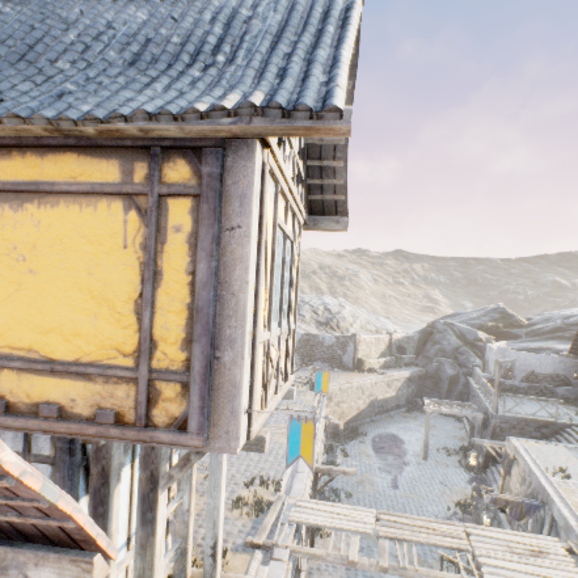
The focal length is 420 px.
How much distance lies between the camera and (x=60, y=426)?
4.15m

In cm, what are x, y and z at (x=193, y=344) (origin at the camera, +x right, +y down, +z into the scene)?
(-92, 54, 401)

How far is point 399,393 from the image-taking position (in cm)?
3523

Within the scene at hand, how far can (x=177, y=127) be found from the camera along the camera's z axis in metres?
3.79

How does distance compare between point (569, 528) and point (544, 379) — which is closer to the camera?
point (569, 528)

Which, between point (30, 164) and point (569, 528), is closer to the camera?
point (30, 164)

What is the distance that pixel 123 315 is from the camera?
4160 millimetres

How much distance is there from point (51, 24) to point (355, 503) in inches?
752

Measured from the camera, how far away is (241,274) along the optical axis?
160 inches

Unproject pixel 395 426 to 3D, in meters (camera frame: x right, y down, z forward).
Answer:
(7.96, 10.38, 30.96)

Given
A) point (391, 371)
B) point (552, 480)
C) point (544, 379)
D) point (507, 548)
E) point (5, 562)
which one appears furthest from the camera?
point (391, 371)

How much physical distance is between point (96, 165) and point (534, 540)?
11648 mm

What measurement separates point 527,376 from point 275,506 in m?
24.9

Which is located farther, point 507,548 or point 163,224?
point 507,548

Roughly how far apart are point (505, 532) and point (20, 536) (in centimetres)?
1051

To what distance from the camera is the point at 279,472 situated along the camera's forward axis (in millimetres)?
13243

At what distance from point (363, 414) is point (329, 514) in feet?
72.0

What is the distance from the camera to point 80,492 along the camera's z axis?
197 inches

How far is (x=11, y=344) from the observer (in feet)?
14.1

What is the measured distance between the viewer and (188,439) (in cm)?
396

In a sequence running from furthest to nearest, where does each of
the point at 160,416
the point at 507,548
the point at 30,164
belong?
the point at 507,548, the point at 30,164, the point at 160,416

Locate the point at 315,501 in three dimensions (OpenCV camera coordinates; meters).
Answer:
(0.69, 5.61, 10.79)

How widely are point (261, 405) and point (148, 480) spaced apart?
5.02 feet
